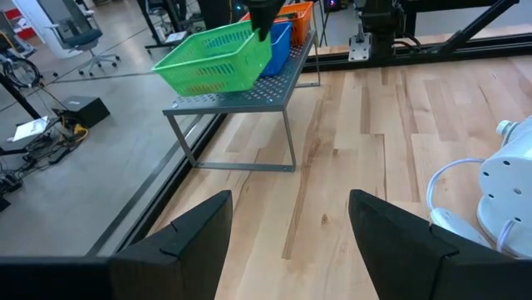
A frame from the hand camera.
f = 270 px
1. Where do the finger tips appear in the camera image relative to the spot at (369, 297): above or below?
In the camera image, the finger tips are above the spot at (369, 297).
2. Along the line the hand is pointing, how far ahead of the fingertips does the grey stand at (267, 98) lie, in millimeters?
The grey stand at (267, 98) is 313 mm ahead.
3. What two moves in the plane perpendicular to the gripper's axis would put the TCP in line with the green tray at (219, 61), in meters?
It's 0.074 m to the left and 0.047 m up.
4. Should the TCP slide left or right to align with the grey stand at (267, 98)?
For the grey stand at (267, 98), it's left.
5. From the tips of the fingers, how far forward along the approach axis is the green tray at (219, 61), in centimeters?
The green tray at (219, 61): 26.5 cm.
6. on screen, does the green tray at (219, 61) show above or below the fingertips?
The green tray at (219, 61) appears above the fingertips in the 2D image.
